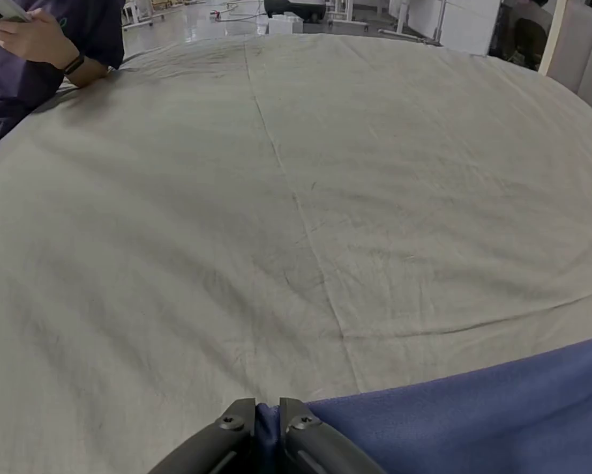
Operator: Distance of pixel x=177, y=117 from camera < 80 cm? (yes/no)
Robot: Yes.
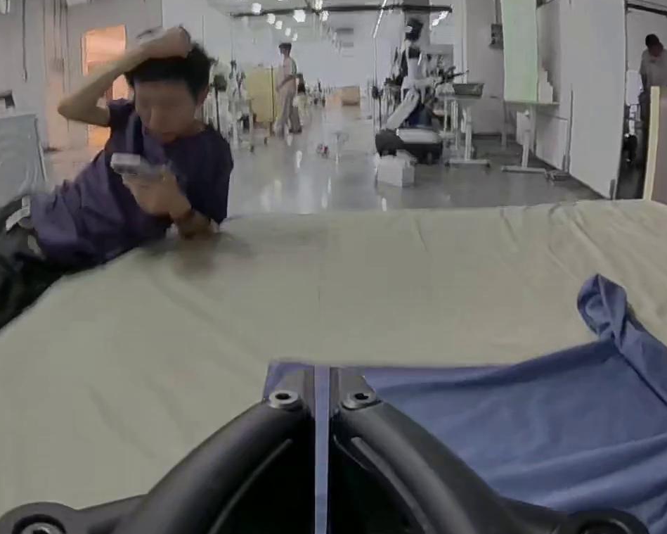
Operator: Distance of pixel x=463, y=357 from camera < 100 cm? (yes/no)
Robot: Yes.
